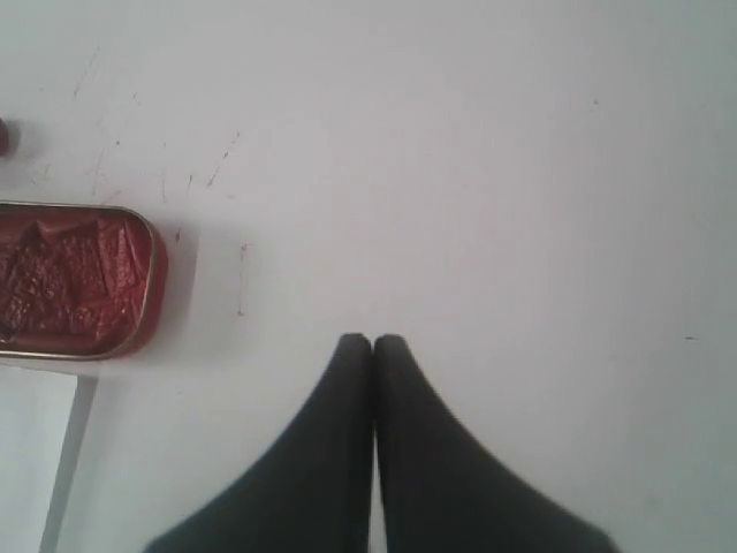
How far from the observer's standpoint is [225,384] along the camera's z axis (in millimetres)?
314

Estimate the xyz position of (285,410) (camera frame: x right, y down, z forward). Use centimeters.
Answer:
(-4.4, 8.7, 31.0)

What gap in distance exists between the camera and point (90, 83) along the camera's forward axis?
36.7cm

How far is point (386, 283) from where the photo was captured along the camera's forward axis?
32.8cm

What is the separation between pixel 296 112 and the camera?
0.360m

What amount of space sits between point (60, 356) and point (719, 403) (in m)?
0.348

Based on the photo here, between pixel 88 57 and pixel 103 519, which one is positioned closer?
pixel 103 519

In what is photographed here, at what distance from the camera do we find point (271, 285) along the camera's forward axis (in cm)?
32.9

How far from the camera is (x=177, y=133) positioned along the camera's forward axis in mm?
356

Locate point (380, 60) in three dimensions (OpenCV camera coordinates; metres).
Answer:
(0.009, -0.125, 0.371)

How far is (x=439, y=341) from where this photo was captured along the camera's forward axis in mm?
317

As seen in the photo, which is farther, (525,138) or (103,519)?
(525,138)

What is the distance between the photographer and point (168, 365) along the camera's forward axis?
1.040 ft

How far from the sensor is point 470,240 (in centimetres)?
33.2

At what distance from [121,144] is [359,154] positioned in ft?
0.484

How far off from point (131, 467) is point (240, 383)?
0.225 ft

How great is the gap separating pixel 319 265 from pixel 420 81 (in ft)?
0.452

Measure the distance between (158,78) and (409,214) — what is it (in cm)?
18.5

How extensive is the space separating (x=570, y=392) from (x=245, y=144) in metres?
0.237

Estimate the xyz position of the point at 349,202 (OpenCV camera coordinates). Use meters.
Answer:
(-0.010, -0.030, 0.342)

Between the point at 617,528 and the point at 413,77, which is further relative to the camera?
the point at 413,77
